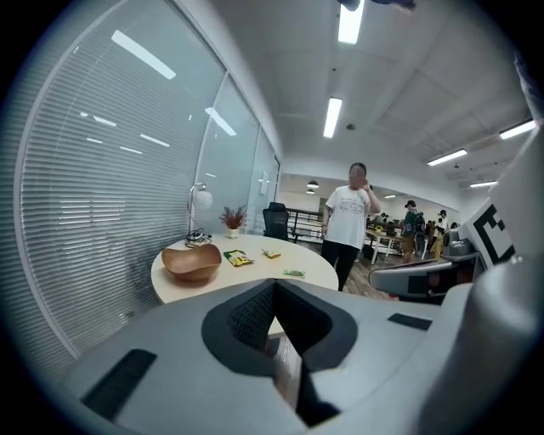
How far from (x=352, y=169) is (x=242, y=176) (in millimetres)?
1365

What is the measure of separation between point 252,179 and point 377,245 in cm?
309.1

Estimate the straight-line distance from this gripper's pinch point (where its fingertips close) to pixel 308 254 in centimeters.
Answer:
79.6

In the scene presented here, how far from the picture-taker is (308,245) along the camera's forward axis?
3537 mm

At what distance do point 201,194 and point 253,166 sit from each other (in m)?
1.399

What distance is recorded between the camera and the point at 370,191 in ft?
3.732

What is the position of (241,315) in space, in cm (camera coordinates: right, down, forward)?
(-1.8, 5.7, 6.1)

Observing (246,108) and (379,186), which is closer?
(246,108)

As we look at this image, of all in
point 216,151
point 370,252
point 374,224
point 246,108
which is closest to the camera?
point 216,151

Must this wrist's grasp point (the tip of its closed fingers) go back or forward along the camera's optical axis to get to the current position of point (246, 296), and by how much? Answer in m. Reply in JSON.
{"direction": "back", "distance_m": 0.038}

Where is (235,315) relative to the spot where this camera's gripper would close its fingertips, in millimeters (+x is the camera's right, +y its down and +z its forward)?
(-28, -1, -54)

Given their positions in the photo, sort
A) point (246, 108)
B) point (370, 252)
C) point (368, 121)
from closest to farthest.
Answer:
point (246, 108) < point (368, 121) < point (370, 252)

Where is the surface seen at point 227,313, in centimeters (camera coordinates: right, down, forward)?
(-2.3, 4.9, 5.3)

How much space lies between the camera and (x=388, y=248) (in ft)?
9.969

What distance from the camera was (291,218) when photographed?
405.3 centimetres

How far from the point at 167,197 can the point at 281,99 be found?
278.1 cm

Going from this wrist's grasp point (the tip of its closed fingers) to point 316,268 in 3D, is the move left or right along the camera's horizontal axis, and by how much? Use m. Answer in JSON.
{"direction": "right", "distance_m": 0.227}

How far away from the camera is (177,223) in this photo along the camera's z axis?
822 mm

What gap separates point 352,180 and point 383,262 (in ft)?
9.489

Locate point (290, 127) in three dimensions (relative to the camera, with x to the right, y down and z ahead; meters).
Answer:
(0.438, -2.297, 2.917)

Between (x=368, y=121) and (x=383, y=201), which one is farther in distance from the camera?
(x=383, y=201)

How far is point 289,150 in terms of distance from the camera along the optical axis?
3646 millimetres

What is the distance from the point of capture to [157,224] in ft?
2.184

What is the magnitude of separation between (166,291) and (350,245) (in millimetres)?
1489

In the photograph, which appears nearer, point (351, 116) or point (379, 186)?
point (351, 116)

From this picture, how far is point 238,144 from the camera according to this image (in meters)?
1.408

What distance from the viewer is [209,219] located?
3.811 feet
